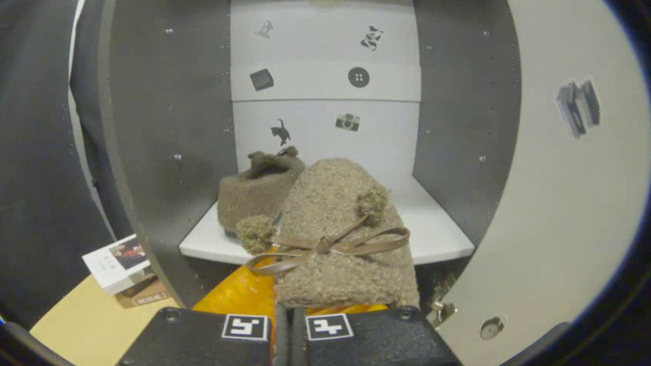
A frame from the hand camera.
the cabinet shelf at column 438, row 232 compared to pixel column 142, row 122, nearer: pixel column 142, row 122
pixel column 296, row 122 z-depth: 43.1 centimetres
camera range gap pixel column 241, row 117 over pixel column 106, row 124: 28.3 centimetres
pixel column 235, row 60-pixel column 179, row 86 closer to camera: pixel column 179, row 86
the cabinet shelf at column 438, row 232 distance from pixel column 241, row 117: 39.1 centimetres
